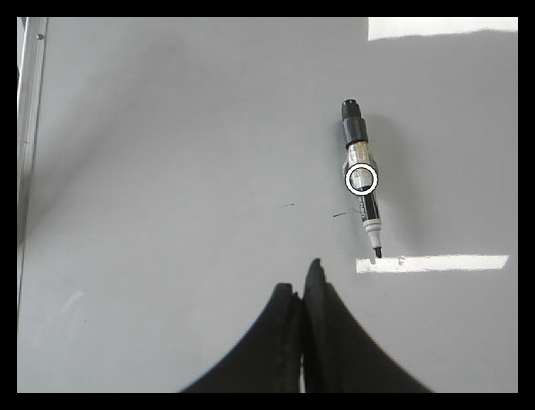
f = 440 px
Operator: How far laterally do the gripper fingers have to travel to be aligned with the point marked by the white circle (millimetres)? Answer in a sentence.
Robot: To line the gripper up with the point marked by the white circle, it needs to move 49 mm right.
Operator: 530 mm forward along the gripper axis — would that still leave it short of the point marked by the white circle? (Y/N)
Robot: N.
